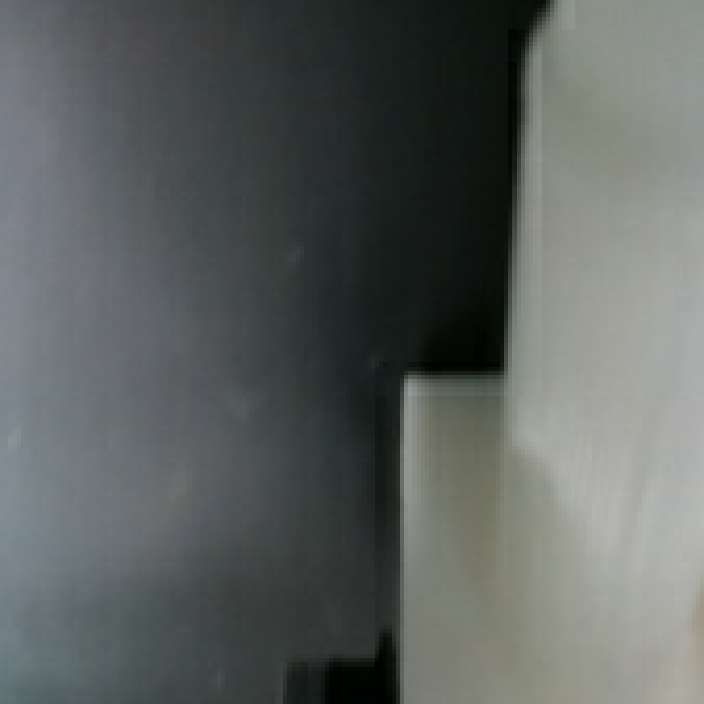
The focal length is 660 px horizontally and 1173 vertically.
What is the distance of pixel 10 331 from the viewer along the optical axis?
0.236 feet

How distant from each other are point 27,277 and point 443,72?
0.143 ft

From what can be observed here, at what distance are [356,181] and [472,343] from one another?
0.01 meters

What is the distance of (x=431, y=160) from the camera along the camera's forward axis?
0.06m

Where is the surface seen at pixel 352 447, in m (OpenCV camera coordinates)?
(0.000, 0.006, 0.075)

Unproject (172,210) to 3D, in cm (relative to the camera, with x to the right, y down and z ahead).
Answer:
(-1.7, -0.7, 6.2)

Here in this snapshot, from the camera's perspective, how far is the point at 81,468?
0.08 m

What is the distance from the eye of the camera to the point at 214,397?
0.241 ft

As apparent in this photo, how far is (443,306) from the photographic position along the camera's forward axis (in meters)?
0.06

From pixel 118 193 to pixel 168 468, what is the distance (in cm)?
2.5

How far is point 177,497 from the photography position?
83 millimetres

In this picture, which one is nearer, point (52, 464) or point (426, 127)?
point (426, 127)

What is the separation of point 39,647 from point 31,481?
0.086ft

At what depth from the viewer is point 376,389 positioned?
0.230 ft

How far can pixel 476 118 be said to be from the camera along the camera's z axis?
54 millimetres

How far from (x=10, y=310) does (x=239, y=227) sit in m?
0.03

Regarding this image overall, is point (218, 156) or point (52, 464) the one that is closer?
point (218, 156)

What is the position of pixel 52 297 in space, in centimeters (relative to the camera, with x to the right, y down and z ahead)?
(-3.0, -0.3, 6.9)

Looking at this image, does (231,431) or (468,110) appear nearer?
(468,110)

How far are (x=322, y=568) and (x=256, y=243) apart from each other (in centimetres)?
3.3

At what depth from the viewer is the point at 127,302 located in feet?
0.22
